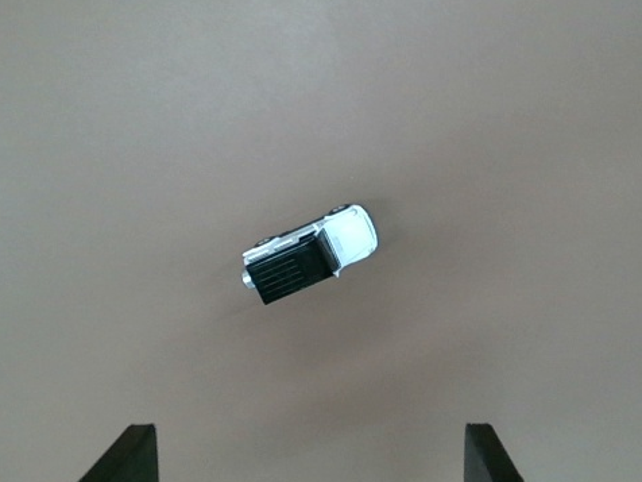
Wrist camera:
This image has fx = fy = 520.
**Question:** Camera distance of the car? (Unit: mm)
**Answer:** 470 millimetres

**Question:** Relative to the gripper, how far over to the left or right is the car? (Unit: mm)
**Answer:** Left by 44 millimetres

